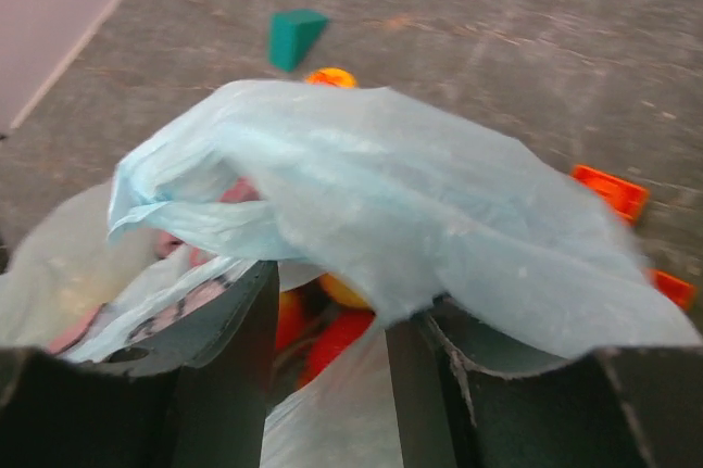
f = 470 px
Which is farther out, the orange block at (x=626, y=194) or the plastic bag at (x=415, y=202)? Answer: The orange block.
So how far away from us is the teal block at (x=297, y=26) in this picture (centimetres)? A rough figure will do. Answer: 32 centimetres.
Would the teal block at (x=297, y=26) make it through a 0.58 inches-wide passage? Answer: No.
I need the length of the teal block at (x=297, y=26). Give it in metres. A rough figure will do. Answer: 0.05 metres.
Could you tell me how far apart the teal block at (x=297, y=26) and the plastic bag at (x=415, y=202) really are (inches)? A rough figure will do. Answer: 10 inches.
